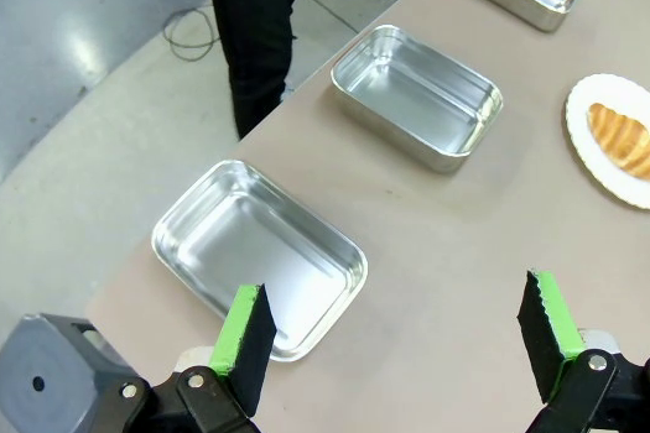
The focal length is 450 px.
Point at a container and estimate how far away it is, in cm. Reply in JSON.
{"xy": [234, 231], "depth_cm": 45.1}
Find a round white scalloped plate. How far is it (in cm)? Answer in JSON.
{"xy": [617, 93], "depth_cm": 60.2}
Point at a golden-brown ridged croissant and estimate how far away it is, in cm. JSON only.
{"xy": [623, 136], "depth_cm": 53.2}
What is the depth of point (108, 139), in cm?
148.0
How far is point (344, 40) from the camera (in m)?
1.779
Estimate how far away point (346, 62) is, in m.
0.521
